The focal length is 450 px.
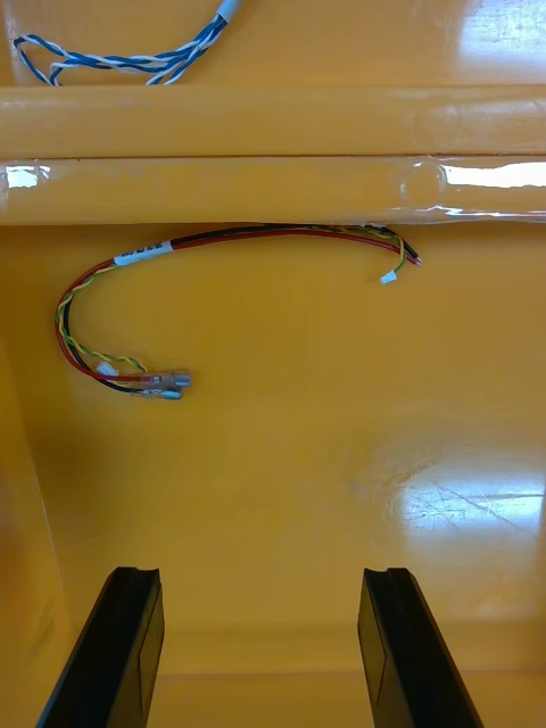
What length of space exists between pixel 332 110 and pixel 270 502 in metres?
0.178

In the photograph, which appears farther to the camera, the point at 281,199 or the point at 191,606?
the point at 191,606

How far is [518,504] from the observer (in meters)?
0.230

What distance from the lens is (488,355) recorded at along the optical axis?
199 millimetres

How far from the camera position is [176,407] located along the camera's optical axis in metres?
0.207

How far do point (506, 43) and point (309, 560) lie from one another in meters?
0.242

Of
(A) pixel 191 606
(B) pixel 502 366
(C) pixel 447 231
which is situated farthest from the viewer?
(A) pixel 191 606

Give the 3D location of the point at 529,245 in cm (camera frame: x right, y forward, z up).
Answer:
(10.9, 18.2, 4.8)

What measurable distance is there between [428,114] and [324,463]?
15.6cm

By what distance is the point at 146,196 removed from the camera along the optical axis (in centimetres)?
10.9

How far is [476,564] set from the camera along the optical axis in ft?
0.803

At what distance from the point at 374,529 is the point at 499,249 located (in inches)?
5.85

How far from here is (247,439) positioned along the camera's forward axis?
0.700 feet

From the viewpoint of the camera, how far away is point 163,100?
0.344 feet

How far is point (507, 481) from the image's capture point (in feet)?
0.737

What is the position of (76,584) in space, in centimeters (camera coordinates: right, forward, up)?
(-10.3, 24.6, -12.2)

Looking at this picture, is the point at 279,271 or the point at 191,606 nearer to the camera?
the point at 279,271

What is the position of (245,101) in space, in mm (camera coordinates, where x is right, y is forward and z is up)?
(-4, 105, 62)

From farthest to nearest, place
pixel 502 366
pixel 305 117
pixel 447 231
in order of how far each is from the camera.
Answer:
pixel 502 366 → pixel 447 231 → pixel 305 117

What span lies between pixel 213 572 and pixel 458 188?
0.721 ft

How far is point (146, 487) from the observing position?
8.77 inches

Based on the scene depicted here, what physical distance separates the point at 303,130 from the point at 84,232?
10.7cm

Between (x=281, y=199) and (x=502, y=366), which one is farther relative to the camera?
(x=502, y=366)
